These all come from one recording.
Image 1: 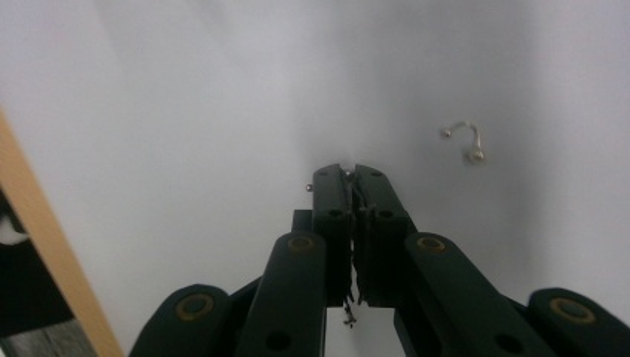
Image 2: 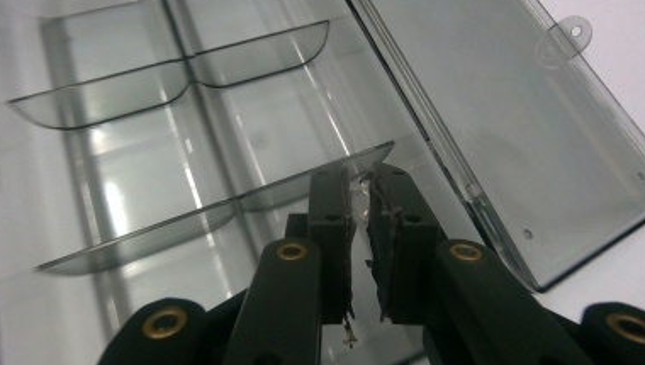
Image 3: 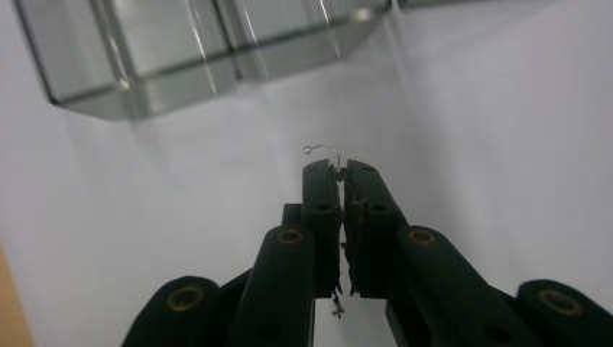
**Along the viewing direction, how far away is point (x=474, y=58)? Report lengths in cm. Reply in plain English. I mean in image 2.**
Point (x=474, y=58) appears at a camera distance of 18.5 cm.

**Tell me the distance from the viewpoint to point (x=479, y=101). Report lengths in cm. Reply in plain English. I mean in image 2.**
The range from the camera to point (x=479, y=101) is 17.6 cm.

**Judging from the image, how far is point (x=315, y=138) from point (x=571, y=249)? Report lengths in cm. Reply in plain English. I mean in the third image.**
The 3D distance between point (x=315, y=138) and point (x=571, y=249) comes to 15.2 cm.

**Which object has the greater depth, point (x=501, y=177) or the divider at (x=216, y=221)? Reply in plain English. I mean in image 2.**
Of point (x=501, y=177) and the divider at (x=216, y=221), the camera is farther from point (x=501, y=177).

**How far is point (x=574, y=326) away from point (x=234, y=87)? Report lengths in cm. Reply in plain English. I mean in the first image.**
The estimated distance from point (x=234, y=87) to point (x=574, y=326) is 10.1 cm.

